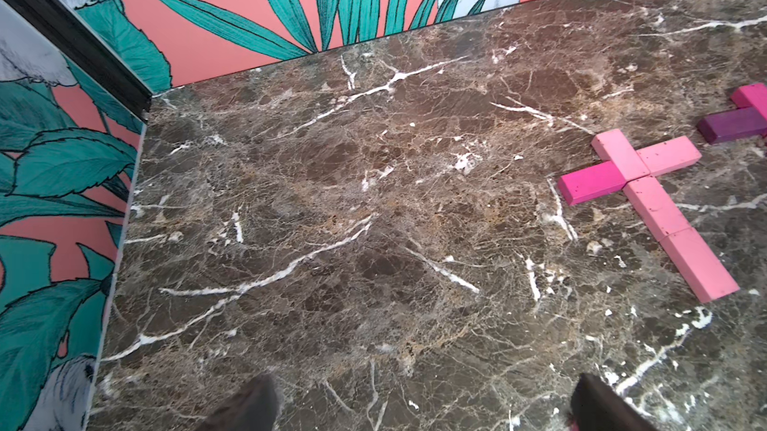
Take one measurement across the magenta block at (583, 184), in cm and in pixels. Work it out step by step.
Physical size ~ 6.6 cm
Endpoints: (561, 192), (621, 173)
Size in pixels = sqrt((621 - 561)**2 + (192 - 173)**2) = 63 px
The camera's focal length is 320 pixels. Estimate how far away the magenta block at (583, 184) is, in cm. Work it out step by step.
Depth = focal length * physical size / size in pixels = 320 * 6.6 / 63 = 33.5 cm
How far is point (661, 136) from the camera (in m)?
0.37
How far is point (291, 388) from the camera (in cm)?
27.9
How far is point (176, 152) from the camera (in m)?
0.41
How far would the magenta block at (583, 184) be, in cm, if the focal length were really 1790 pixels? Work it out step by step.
Depth = focal length * physical size / size in pixels = 1790 * 6.6 / 63 = 187.5 cm
